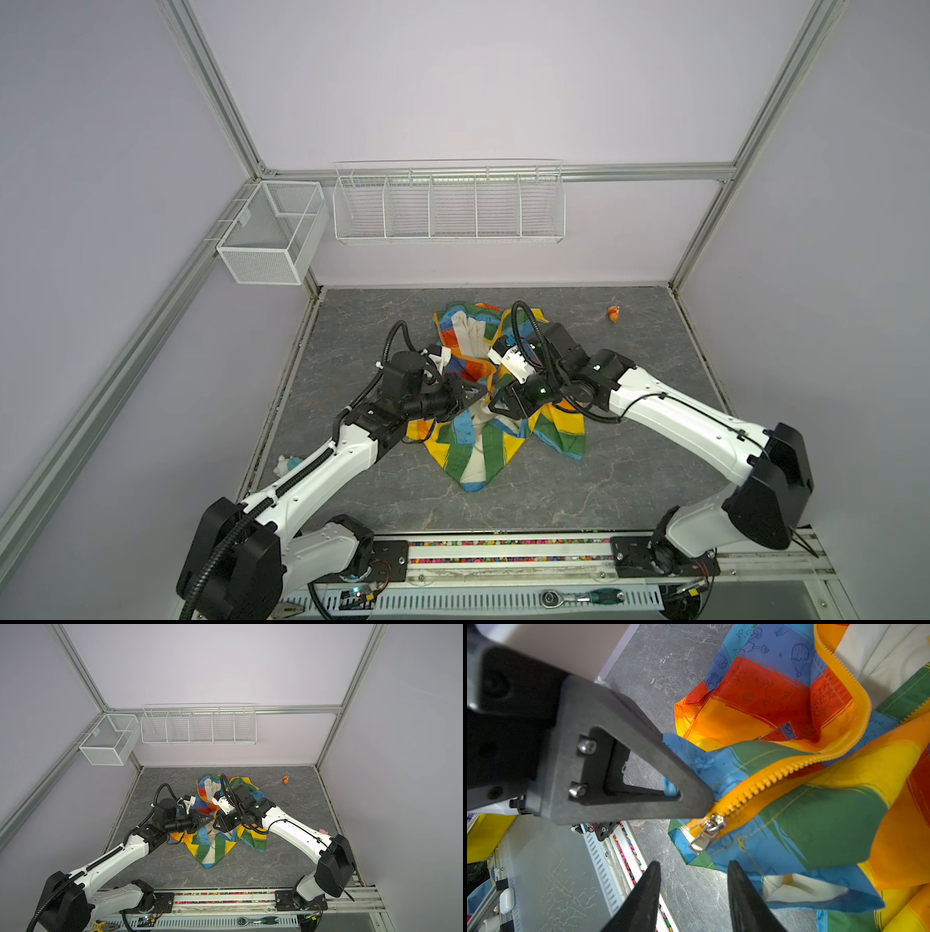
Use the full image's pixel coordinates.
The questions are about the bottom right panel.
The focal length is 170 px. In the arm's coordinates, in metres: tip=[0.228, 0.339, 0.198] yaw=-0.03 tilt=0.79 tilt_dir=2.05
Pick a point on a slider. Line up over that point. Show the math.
Slider: at (713, 824)
Where the gripper would land: (746, 832)
Gap right in the image ≈ 0.014 m (measured in the arm's xy plane; from this camera angle, the point appears left of the landing spot)
Gap up in the image ≈ 0.023 m
Image right, in the arm's axes = (cos(yaw), sin(yaw)) = (cos(-0.03), sin(-0.03)) = (1.000, -0.030)
Image up, in the arm's axes = (-sin(yaw), cos(yaw)) = (0.030, 1.000)
Move = gap right × image right + gap up × image up = 0.014 × (1.000, -0.030) + 0.023 × (0.030, 1.000) = (0.015, 0.023) m
Target = tip + move = (0.228, 0.339) + (0.015, 0.023) = (0.243, 0.362) m
Distance to move = √(0.015² + 0.023²) = 0.027 m
Lined up already (within 0.02 m)? 0.027 ≥ 0.02, so no
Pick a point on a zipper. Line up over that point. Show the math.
Zipper: at (777, 776)
Where the gripper would land: (746, 832)
Gap right in the image ≈ 0.047 m
Gap up in the image ≈ 0.045 m
Image right, in the arm's axes = (cos(yaw), sin(yaw)) = (cos(-0.03), sin(-0.03)) = (1.000, -0.030)
Image up, in the arm's axes = (-sin(yaw), cos(yaw)) = (0.030, 1.000)
Move = gap right × image right + gap up × image up = 0.047 × (1.000, -0.030) + 0.045 × (0.030, 1.000) = (0.048, 0.044) m
Target = tip + move = (0.228, 0.339) + (0.048, 0.044) = (0.276, 0.383) m
Distance to move = √(0.048² + 0.044²) = 0.065 m
Lined up already (within 0.02 m)? 0.065 ≥ 0.02, so no
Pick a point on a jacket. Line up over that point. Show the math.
Jacket: at (830, 816)
Where the gripper would land: (746, 832)
Gap right in the image ≈ 0.069 m
Gap up in the image ≈ 0.027 m
Image right, in the arm's axes = (cos(yaw), sin(yaw)) = (cos(-0.03), sin(-0.03)) = (1.000, -0.030)
Image up, in the arm's axes = (-sin(yaw), cos(yaw)) = (0.030, 1.000)
Move = gap right × image right + gap up × image up = 0.069 × (1.000, -0.030) + 0.027 × (0.030, 1.000) = (0.070, 0.025) m
Target = tip + move = (0.228, 0.339) + (0.070, 0.025) = (0.298, 0.364) m
Distance to move = √(0.070² + 0.025²) = 0.074 m
Lined up already (within 0.02 m)? 0.074 ≥ 0.02, so no
